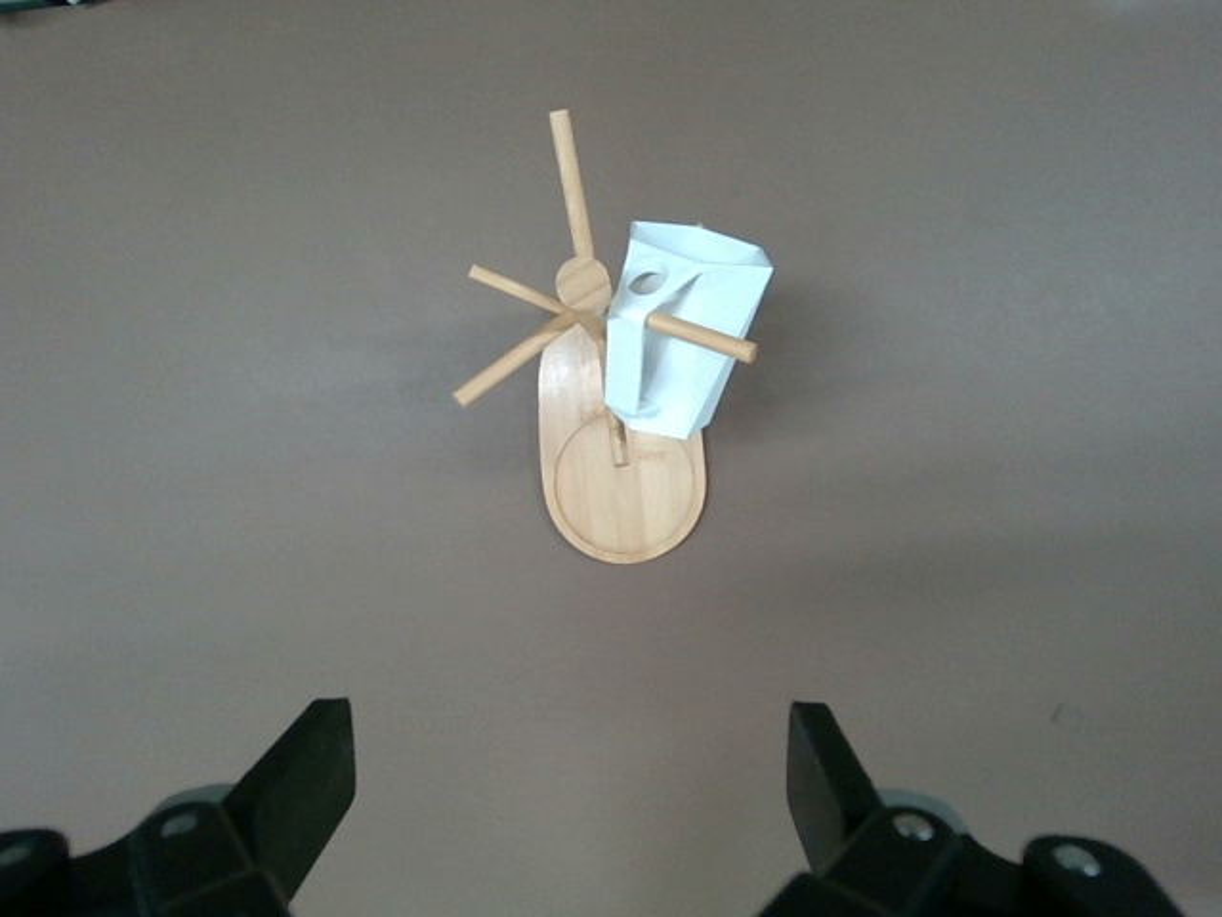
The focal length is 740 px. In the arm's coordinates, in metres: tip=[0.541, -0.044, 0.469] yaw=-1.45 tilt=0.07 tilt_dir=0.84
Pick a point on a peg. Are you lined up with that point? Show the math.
Peg: pixel (703, 342)
Where the gripper would land: (631, 519)
Gap right in the image ≈ 0.045 m
Gap up in the image ≈ 0.112 m
Image right, in the arm's axes = (cos(yaw), sin(yaw)) = (cos(-1.45), sin(-1.45)) = (0.121, -0.993)
Image up, in the arm's axes = (-sin(yaw), cos(yaw)) = (0.993, 0.121)
Move = gap right · image right + gap up · image up = 0.045 · (0.121, -0.993) + 0.112 · (0.993, 0.121) = (0.117, -0.031) m
Goal = tip + move = (0.541, -0.044) + (0.117, -0.031) = (0.658, -0.075) m
Distance to move = √(0.117² + (-0.031)²) = 0.121 m
Lined up (within 0.02 m)? 0.121 ≥ 0.02, so no
